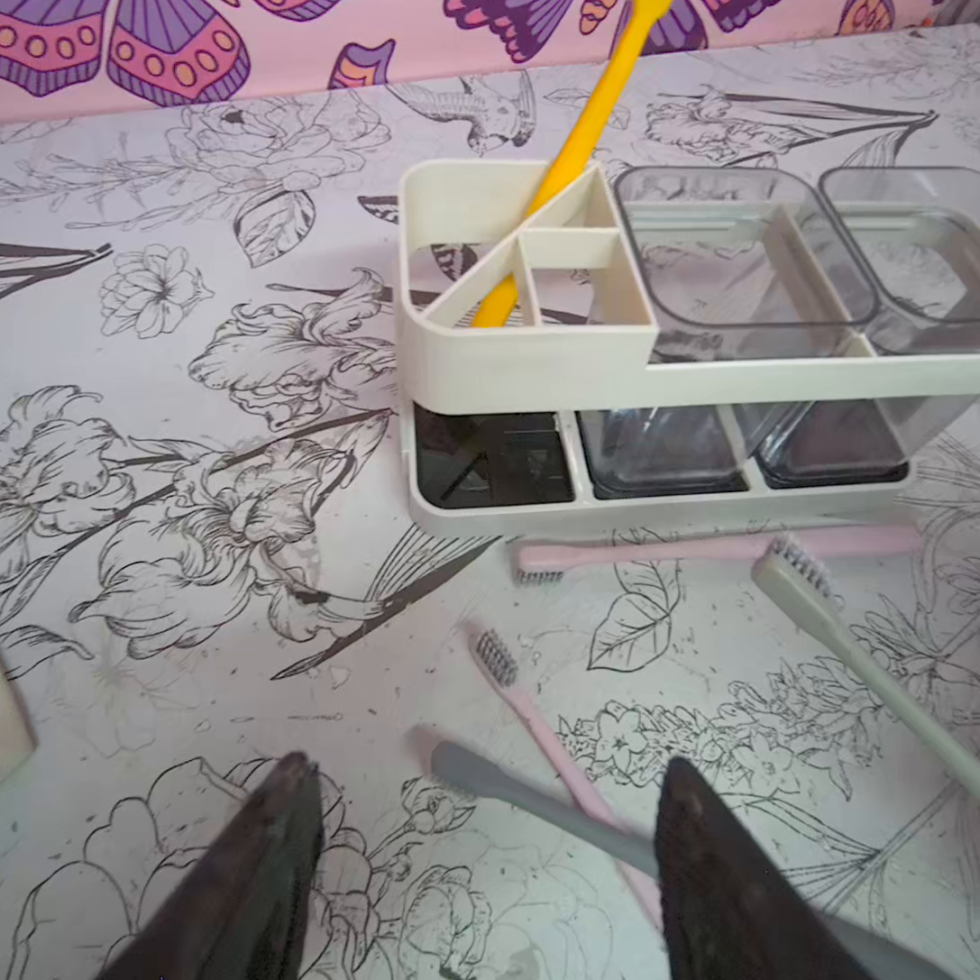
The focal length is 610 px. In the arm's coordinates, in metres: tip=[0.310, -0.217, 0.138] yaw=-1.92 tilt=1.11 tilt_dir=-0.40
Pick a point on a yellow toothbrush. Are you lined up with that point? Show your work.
Yellow toothbrush: at (563, 179)
Where the gripper would land if it went straight down: (455, 858)
Offset right in the image ≈ 0.026 m
Offset up in the image ≈ 0.178 m
Image right, in the arm's axes = (cos(yaw), sin(yaw)) = (cos(-1.92), sin(-1.92)) = (-0.342, -0.940)
Image up, in the arm's axes = (-sin(yaw), cos(yaw)) = (0.940, -0.342)
Move = offset right · image right + offset up · image up = 0.026 · (-0.342, -0.940) + 0.178 · (0.940, -0.342) = (0.158, -0.085) m
Target = tip + move = (0.310, -0.217) + (0.158, -0.085) = (0.468, -0.302) m
Distance to move = √(0.158² + (-0.085)²) = 0.179 m
Lined up (within 0.02 m)? 0.179 ≥ 0.02, so no
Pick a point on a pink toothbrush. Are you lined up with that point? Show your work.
Pink toothbrush: at (846, 540)
Where the gripper would land if it went straight down: (455, 858)
Offset right in the image ≈ 0.166 m
Offset up in the image ≈ 0.108 m
Image right, in the arm's axes = (cos(yaw), sin(yaw)) = (cos(-1.92), sin(-1.92)) = (-0.342, -0.940)
Image up, in the arm's axes = (-sin(yaw), cos(yaw)) = (0.940, -0.342)
Move = offset right · image right + offset up · image up = 0.166 · (-0.342, -0.940) + 0.108 · (0.940, -0.342) = (0.045, -0.193) m
Target = tip + move = (0.310, -0.217) + (0.045, -0.193) = (0.355, -0.410) m
Distance to move = √(0.045² + (-0.193)²) = 0.198 m
Lined up (within 0.02 m)? 0.198 ≥ 0.02, so no
